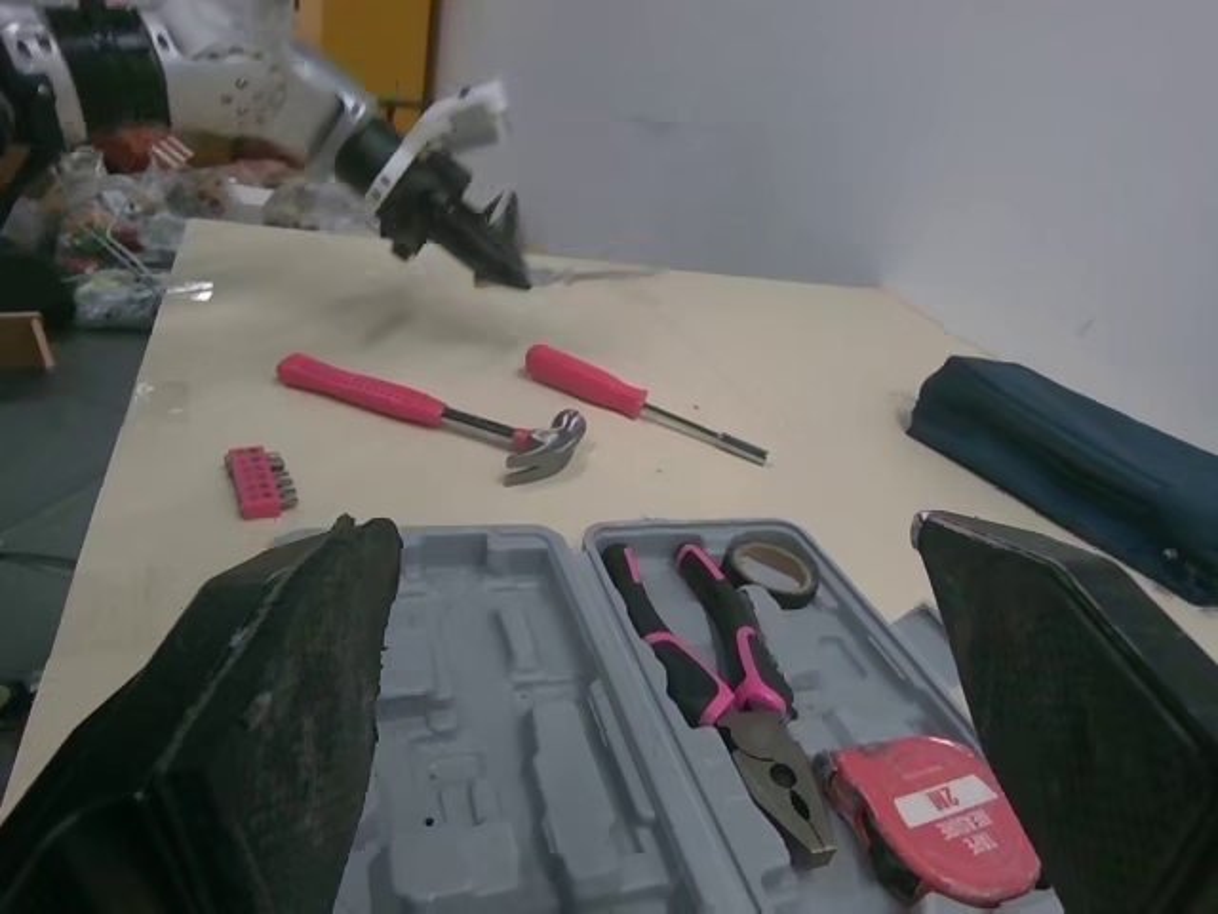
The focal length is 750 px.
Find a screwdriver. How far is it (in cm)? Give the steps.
Position in the image: (564, 372)
Edge pixels: (525, 356), (766, 457)
Size in pixels = √((766 - 525)² + (457 - 356)²) = 261 px
True size ≈ 17.1 cm
Distance from the camera = focal length · true size / size in pixels = 750 · 17.1 / 261 = 49.1 cm
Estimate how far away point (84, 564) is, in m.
0.285
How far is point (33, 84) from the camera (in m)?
0.361
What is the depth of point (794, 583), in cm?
35.2
